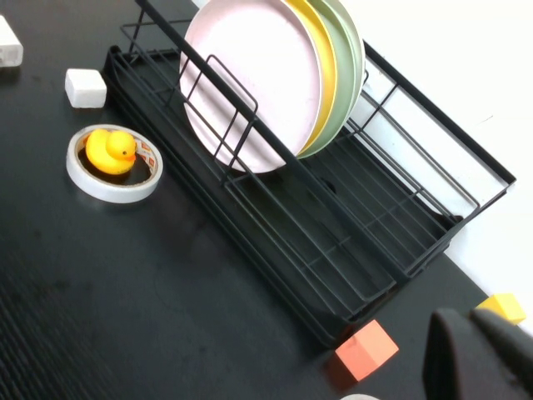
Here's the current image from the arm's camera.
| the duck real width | 4.7 centimetres. |
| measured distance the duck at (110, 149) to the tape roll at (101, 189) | 4.4 centimetres. |
